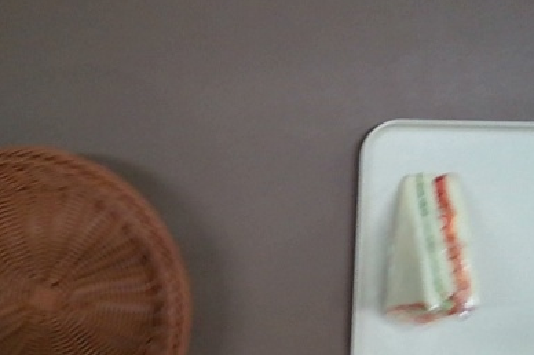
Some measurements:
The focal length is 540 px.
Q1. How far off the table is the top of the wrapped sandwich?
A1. Approximately 98mm.

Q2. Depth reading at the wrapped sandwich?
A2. Approximately 461mm.

